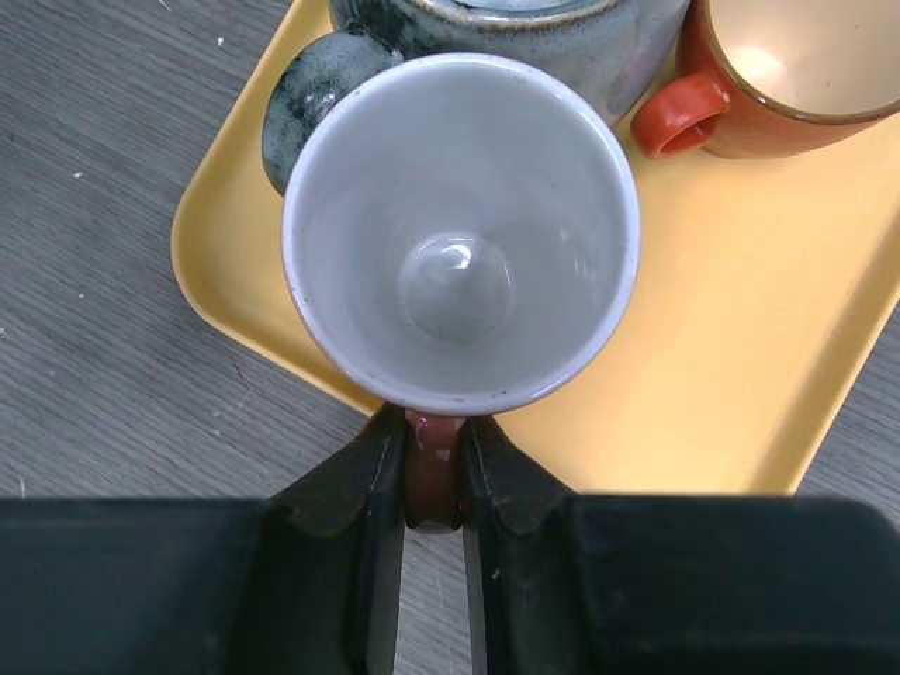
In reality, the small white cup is 6.7 cm wide.
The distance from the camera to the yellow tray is 18.1 cm.
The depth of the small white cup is 15.0 cm.
